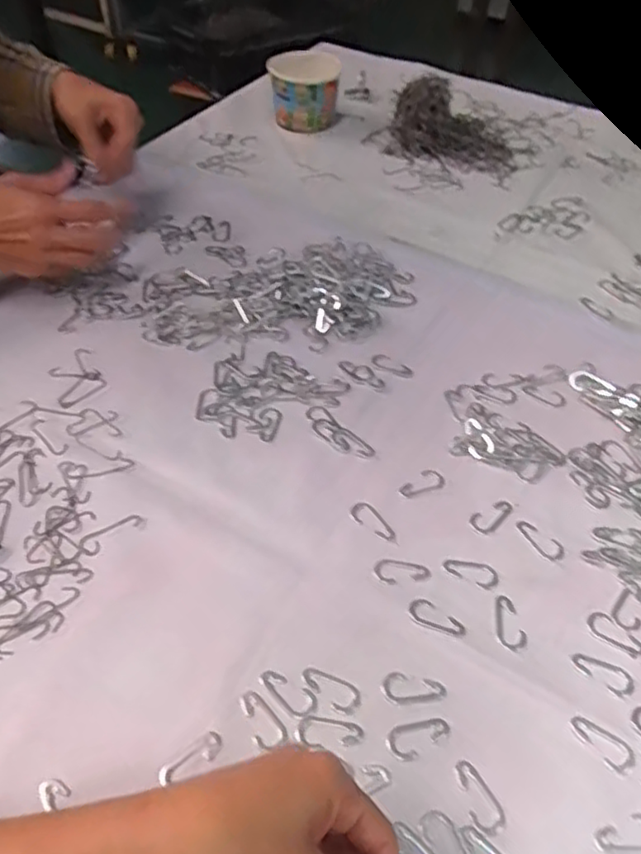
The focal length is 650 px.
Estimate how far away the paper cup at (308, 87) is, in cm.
84.7
